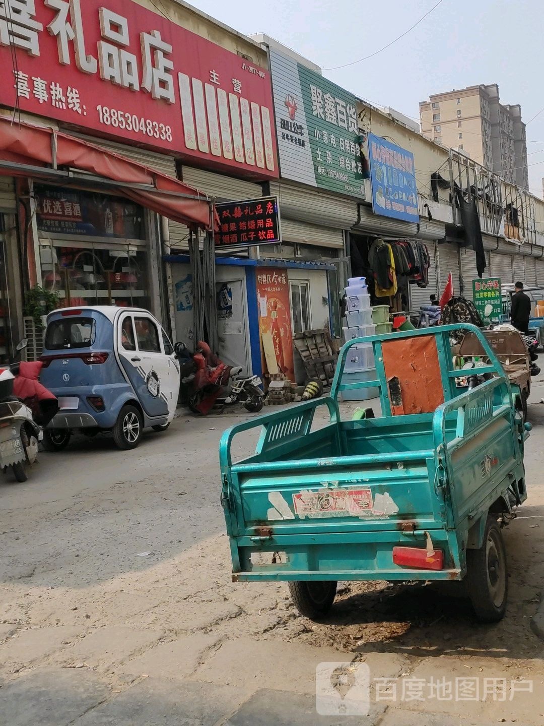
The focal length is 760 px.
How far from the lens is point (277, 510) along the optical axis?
4.01 m

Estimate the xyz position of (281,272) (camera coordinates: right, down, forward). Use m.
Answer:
(0.20, -1.99, 16.61)

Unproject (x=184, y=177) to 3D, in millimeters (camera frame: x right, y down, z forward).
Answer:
(-1797, -3816, 15547)

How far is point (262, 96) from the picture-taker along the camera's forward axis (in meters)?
17.6

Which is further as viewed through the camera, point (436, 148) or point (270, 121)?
point (436, 148)

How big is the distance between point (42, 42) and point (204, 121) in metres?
4.37

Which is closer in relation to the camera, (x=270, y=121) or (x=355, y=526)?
(x=355, y=526)

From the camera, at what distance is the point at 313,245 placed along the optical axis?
69.5ft

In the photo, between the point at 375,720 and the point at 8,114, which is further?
the point at 8,114

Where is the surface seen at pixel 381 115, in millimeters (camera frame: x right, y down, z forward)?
(3665, -8265, 25297)

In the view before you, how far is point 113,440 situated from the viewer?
11336 millimetres

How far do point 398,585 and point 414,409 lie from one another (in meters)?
1.73

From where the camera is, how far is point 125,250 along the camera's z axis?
551 inches

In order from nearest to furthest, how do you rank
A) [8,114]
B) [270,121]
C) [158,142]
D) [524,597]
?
1. [524,597]
2. [8,114]
3. [158,142]
4. [270,121]

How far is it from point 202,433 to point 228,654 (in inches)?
309

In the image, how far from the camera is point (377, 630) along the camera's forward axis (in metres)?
4.26

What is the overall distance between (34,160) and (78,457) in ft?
14.1

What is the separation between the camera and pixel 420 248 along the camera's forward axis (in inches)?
968

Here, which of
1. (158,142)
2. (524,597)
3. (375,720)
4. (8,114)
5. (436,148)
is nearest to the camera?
(375,720)

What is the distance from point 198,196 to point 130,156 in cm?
146

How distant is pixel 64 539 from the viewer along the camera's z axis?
6.46 meters

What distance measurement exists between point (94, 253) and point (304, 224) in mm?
8518

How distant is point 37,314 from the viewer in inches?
450
